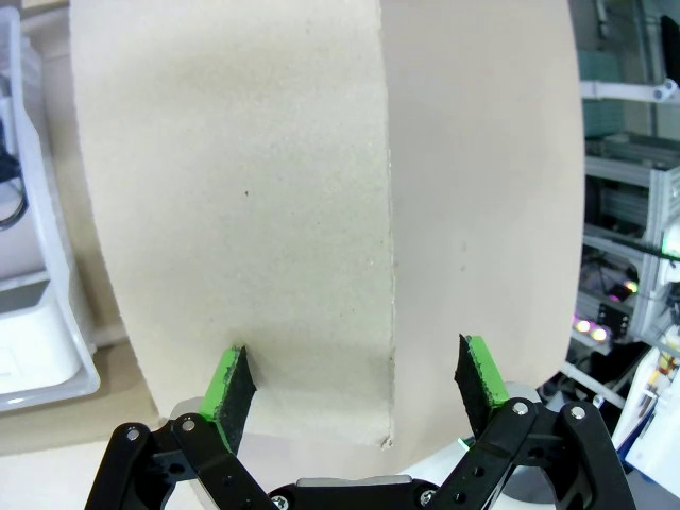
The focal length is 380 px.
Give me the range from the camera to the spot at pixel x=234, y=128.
The depth is 11.1 cm.
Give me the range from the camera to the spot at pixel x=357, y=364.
The depth is 13.6 cm.
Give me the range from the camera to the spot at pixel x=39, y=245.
The depth is 20.2 cm.
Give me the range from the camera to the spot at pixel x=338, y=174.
The depth is 11.2 cm.
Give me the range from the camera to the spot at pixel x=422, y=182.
The depth is 31.3 cm.
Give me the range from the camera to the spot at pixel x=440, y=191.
The depth is 32.3 cm.
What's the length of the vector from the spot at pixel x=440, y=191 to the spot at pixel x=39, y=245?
About 31.4 cm, straight-line.
